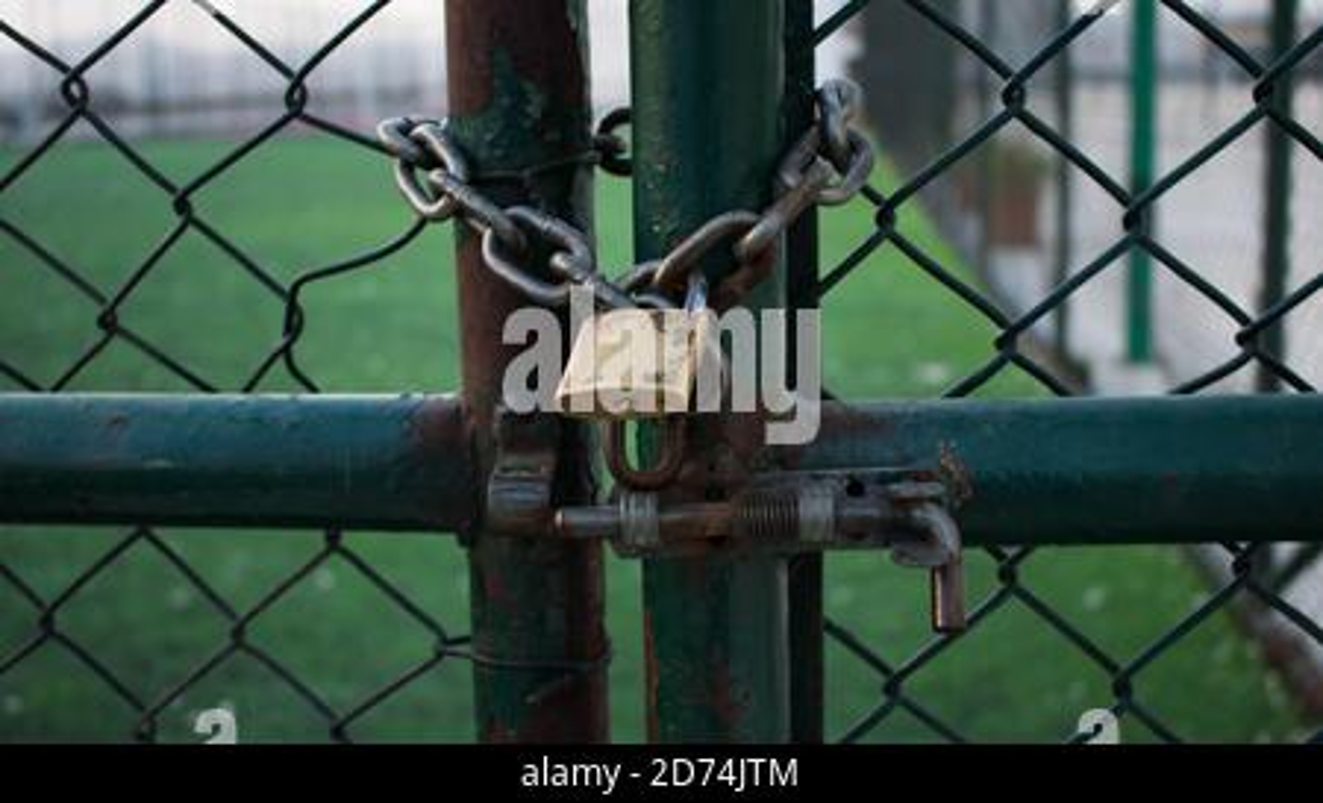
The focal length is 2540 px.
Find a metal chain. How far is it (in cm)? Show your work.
Position in the image: (648, 280)
Opposite edges: (424, 216), (865, 180)
Apparent size = sqrt((865 - 424)^2 + (216 - 180)^2) = 442 px
Physical size: about 14.6 cm
Depth = focal length * physical size / apparent size = 2540 * 14.6 / 442 = 83.9 cm
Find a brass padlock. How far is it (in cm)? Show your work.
Position in the image: (642, 363)
Opposite edges: (557, 395), (712, 333)
Apparent size = sqrt((712 - 557)^2 + (395 - 333)^2) = 167 px
Physical size: about 5.2 cm
Depth = focal length * physical size / apparent size = 2540 * 5.2 / 167 = 79.1 cm
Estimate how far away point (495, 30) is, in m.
0.881
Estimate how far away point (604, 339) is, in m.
0.791
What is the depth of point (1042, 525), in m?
0.882
